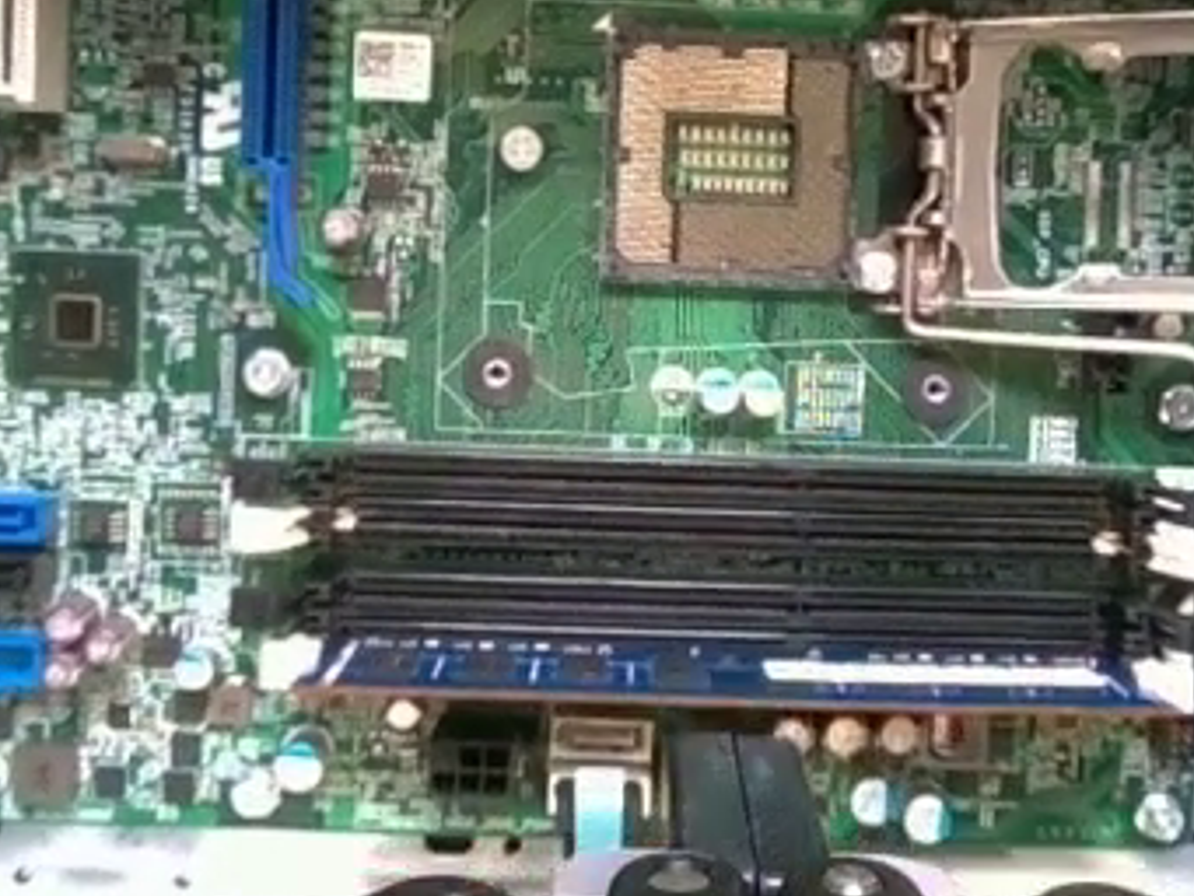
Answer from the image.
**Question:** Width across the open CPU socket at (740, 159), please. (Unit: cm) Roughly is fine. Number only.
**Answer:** 4

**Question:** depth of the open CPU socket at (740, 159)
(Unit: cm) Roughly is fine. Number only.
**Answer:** 23

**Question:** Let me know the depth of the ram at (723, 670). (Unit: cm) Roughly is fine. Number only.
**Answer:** 22

